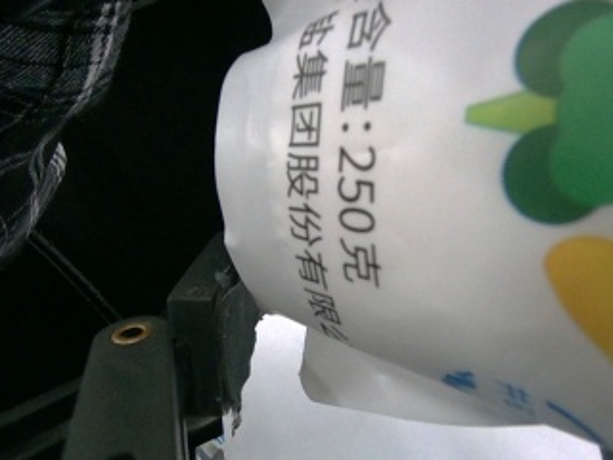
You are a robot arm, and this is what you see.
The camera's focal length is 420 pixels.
Kindly provide the distance between point (297,347) and point (412,441). Report lengths in inches. A rough figure will do.
Answer:
4
farther from camera: point (290,426) or point (408,430)?
Answer:
point (290,426)
Work out which of point (412,441) and point (297,347) is closer to the camera.
Answer:
point (412,441)
